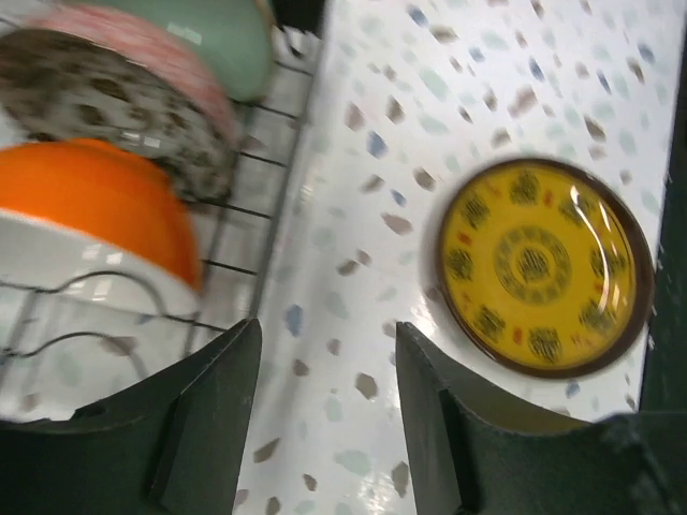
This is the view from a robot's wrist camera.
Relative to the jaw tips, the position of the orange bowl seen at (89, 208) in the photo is higher.
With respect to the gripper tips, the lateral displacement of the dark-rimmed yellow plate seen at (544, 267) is 5.6 inches right.
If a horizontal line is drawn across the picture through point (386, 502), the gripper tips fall above it.
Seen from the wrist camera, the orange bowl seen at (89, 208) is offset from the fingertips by 3.4 inches left.
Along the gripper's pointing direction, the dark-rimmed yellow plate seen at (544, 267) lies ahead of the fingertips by 4.2 inches.
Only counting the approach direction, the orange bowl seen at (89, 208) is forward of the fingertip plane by 1.4 inches.
